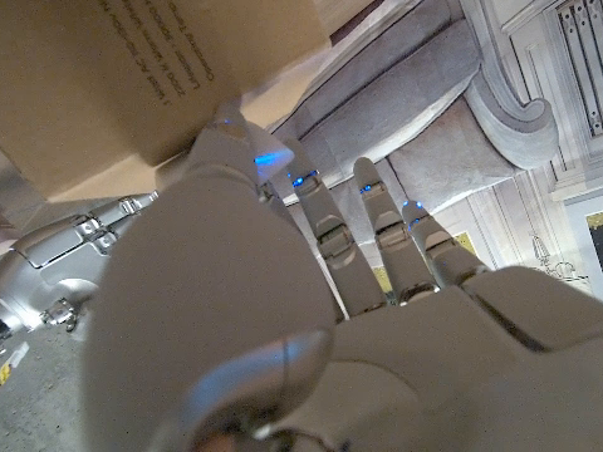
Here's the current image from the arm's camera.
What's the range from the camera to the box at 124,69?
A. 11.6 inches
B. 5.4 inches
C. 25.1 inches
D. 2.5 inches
B. 5.4 inches
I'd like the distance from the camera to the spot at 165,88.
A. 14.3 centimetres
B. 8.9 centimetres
A. 14.3 centimetres
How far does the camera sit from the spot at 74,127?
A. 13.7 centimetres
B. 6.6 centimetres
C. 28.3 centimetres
A. 13.7 centimetres
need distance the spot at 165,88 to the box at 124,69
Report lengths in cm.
1.6 centimetres
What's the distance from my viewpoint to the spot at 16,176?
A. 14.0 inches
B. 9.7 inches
A. 14.0 inches
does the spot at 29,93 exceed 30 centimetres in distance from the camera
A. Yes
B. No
B. No
